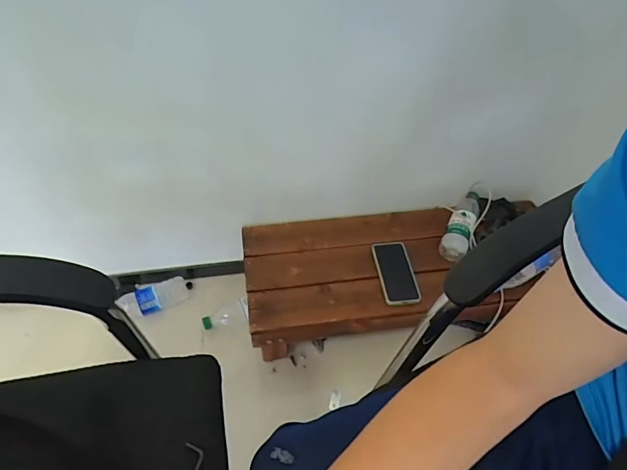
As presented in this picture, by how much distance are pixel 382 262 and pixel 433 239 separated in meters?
0.16

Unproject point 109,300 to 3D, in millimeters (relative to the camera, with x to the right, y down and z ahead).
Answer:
(-210, 67, 426)

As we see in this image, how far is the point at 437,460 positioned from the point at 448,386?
0.187 feet

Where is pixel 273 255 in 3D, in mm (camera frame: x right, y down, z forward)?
(-95, 48, 982)

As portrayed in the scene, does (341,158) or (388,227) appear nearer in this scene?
(341,158)

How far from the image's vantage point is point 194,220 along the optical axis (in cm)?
102.7

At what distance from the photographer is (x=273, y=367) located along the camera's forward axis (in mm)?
1005

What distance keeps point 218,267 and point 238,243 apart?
0.10m

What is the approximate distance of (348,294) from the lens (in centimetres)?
91.7

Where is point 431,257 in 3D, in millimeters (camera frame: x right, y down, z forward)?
(286, 55, 1005)

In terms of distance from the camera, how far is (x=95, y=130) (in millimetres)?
834

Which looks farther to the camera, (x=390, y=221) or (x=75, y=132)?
(x=390, y=221)

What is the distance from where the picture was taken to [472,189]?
1.07 metres

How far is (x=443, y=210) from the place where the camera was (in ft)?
3.60

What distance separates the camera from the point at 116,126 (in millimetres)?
828

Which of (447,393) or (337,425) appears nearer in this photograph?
(447,393)

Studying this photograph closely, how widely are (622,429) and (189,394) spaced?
0.48 meters

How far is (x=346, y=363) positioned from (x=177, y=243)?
0.52 meters

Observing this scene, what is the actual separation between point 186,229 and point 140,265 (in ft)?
0.53

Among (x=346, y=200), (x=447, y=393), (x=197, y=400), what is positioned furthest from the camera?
(x=346, y=200)

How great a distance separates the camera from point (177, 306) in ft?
3.51

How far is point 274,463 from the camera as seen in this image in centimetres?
39.8

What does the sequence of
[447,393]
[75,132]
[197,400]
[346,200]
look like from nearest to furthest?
[447,393] < [197,400] < [75,132] < [346,200]
